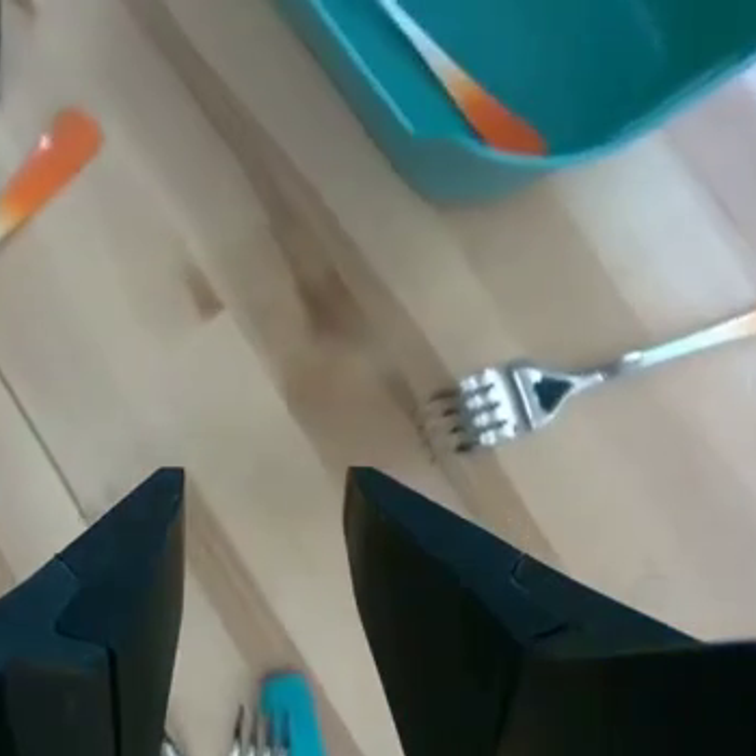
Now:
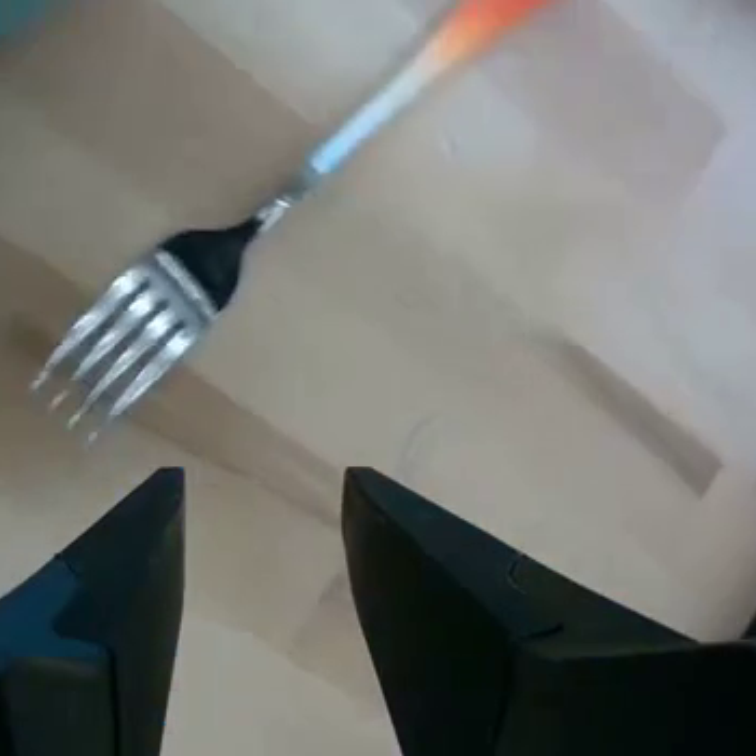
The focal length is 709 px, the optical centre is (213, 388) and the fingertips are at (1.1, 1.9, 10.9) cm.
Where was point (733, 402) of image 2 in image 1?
out of view
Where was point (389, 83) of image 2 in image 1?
[715, 326]
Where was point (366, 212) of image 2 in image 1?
[662, 406]
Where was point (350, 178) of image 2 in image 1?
[660, 377]
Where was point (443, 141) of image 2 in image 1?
[748, 377]
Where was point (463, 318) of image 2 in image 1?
[714, 513]
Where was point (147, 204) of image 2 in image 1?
[512, 337]
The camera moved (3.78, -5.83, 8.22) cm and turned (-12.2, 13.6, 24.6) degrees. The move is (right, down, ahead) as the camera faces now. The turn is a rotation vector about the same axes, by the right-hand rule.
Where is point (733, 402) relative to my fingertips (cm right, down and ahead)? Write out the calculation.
In image 1: out of view, so can't triangulate
Depth by eye ≈ 23.7 cm
Right of the camera ≈ 17.6 cm
Down from the camera ≈ 0.5 cm
Offset = (right, down, depth) - fingertips = (17.6, 0.5, 23.7) - (1.1, 1.9, 10.9) = (16.5, -1.4, 12.8) cm
Between the fingers? no
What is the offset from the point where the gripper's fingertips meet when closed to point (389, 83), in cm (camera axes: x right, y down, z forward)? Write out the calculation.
In image 1: (715, 326)
Lens distortion: small
With the camera's turn undone = (715, 326) rotated by (12.2, -13.6, -24.6) degrees = (428, 27)
Disparity in y = 27 - 83 = -56 px
Pixels from centre = 27 - 388 = -361 px
Depth = (focal length × move down - pixels from centre × move ahead) / disparity = (709 × (-5.83) - (-361) × 8.22) / (-56) = (-4133.47 - (-2967.42)) / (-56) = -1166.05 / (-56) = 20.8 cm
Right of the camera = (x - centre x) × depth / focal length = (389 - 213) × 20.8 / 709 = 5.2 cm
Down from the camera = (y - centre y) × depth / focal length = (83 - 388) × 20.8 / 709 = -8.9 cm
Offset = (right, down, depth) - fingertips = (5.2, -8.9, 20.8) - (1.1, 1.9, 10.9) = (4.1, -10.8, 9.9) cm
Between the fingers? no
